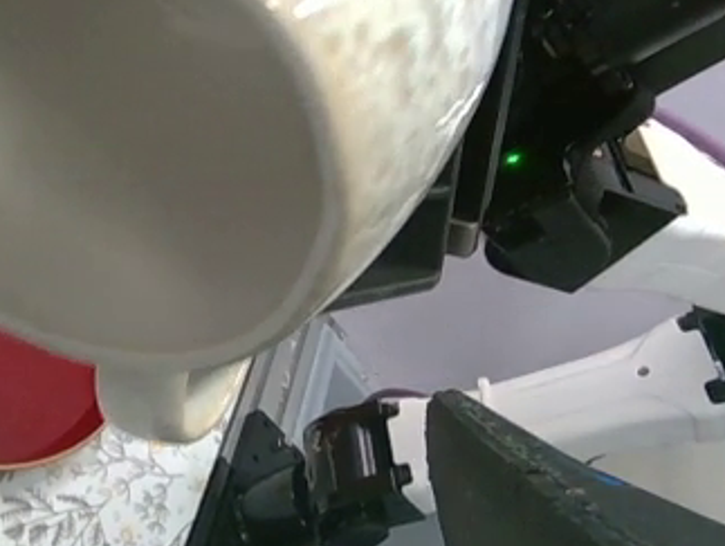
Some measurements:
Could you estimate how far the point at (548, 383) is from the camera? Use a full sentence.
The z-distance from the camera to the point at (548, 383) is 55.6 cm.
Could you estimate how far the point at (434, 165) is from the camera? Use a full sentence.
The z-distance from the camera to the point at (434, 165) is 10.8 cm.
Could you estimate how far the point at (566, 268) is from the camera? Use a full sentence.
The z-distance from the camera to the point at (566, 268) is 35.3 cm.
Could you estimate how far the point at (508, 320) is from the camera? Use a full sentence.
The z-distance from the camera to the point at (508, 320) is 88.2 cm.
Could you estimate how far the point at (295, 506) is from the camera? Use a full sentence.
The z-distance from the camera to the point at (295, 506) is 61.4 cm.
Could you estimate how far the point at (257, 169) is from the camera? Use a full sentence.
The z-distance from the camera to the point at (257, 169) is 11.0 cm.
